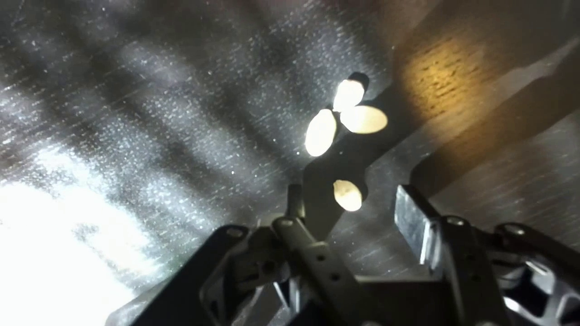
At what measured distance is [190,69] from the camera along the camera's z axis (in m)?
0.15

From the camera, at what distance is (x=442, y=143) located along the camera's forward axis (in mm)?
165

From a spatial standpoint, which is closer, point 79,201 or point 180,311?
point 180,311

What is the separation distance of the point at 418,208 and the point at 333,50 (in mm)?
79

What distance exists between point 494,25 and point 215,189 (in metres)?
0.15

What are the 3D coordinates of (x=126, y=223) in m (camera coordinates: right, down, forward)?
(-0.089, 0.031, 0.179)

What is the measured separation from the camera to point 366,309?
0.07 m

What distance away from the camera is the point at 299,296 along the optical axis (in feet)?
0.32

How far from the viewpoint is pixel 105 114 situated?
15.9 cm

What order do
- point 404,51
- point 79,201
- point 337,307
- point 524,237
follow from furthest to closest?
point 79,201 → point 404,51 → point 524,237 → point 337,307

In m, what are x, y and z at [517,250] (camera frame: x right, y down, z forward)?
(0.076, 0.029, 0.113)

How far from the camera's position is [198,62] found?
0.496 feet

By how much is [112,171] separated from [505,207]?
20.7 cm

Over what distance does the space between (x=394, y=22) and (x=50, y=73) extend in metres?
0.16

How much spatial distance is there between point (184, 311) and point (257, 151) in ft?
0.31

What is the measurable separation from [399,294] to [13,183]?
19.2 cm

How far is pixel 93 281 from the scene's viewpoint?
0.19 meters

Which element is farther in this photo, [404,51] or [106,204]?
[106,204]

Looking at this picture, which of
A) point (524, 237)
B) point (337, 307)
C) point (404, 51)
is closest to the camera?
point (337, 307)

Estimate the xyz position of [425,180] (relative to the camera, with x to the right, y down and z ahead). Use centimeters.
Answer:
(6.9, 0.8, 17.2)

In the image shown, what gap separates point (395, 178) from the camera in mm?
172

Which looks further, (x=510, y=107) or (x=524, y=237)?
(x=510, y=107)

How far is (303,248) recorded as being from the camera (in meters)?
0.10
